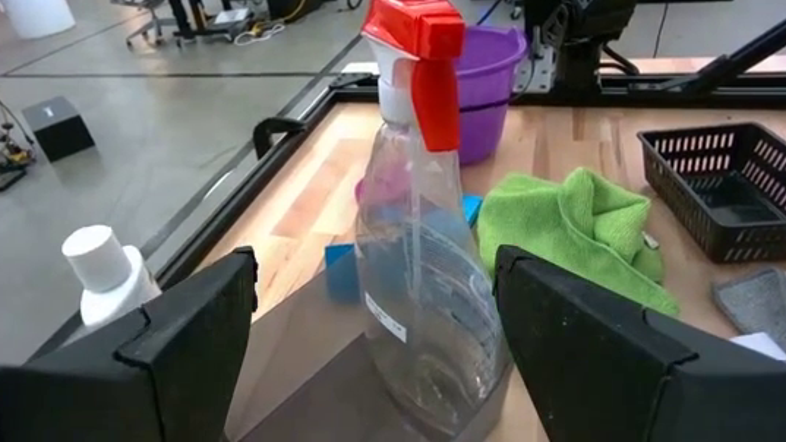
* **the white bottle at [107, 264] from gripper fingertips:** 0.20 metres.
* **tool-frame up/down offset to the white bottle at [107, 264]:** Down by 0.07 metres.
